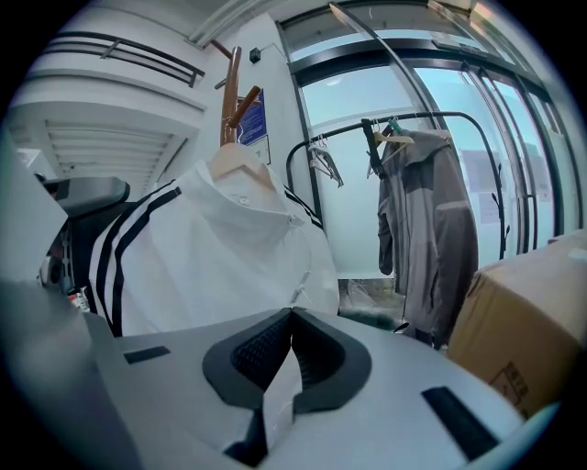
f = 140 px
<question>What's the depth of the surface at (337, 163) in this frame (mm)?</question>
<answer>895 mm</answer>
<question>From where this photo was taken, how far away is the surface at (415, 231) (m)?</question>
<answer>0.436 m</answer>
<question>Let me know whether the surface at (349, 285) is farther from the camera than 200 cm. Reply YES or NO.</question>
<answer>NO</answer>
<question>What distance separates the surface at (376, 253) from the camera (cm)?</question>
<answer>87.4 cm</answer>
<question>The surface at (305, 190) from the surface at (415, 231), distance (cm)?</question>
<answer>65.7 cm</answer>
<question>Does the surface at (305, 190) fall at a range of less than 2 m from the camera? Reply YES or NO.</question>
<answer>YES</answer>
